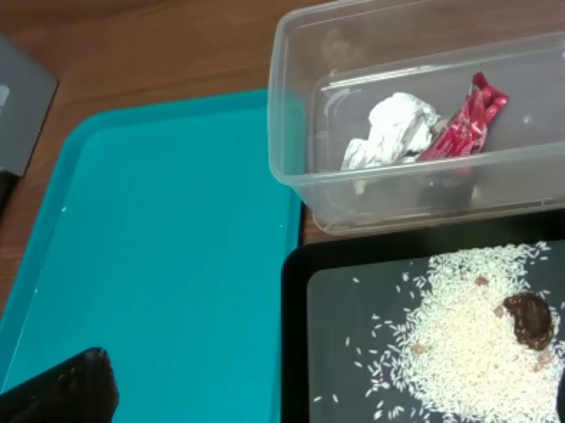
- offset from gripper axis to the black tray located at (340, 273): 3mm to the right and 155mm down
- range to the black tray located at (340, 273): 413mm
